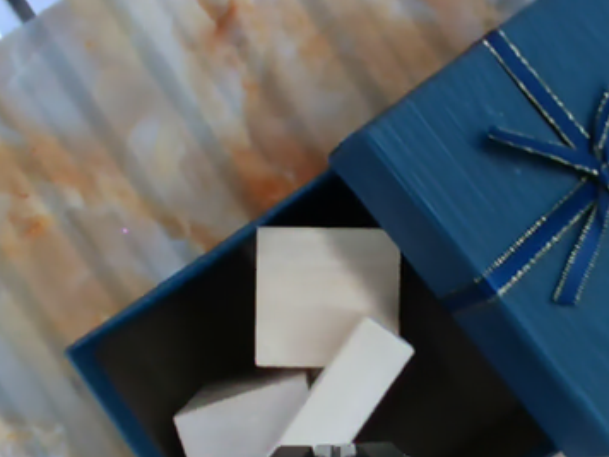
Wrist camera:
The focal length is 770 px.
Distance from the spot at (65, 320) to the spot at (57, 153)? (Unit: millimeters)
Approximately 84mm

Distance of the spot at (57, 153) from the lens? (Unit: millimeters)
Approximately 392mm

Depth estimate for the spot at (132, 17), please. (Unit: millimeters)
Approximately 388mm

